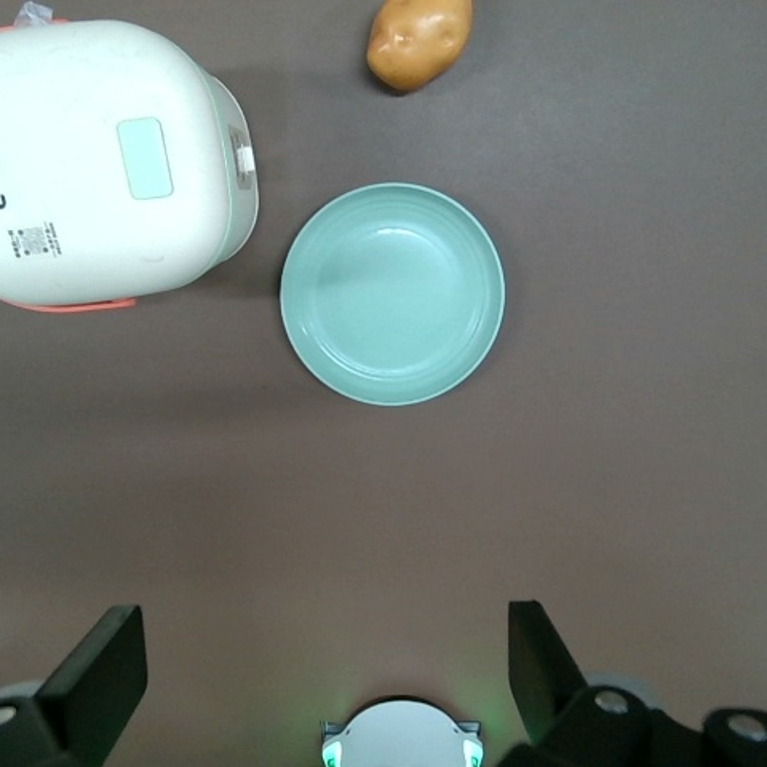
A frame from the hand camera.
If x increases rightward in the image, is the image x of the small mint-green button @ (143, 143) minus the image x of the potato @ (419, 35) negative or positive?
=> negative
Which way, rightward or leftward in the camera's view, must the potato @ (419, 35) be slid to knock into the small mint-green button @ (143, 143)?
=> leftward
Once the photo is flipped top to bottom, which side of the frame holds the rice cooker @ (82, 155), left or right?
=> left
Where would you grab the rice cooker @ (82, 155), its right or left side, to pull it out toward the nearest side edge of the image?
=> left
Cropping in from just one edge, from which edge, bottom or top, would the rice cooker @ (82, 155) survive longer than the potato @ (419, 35)?
=> top
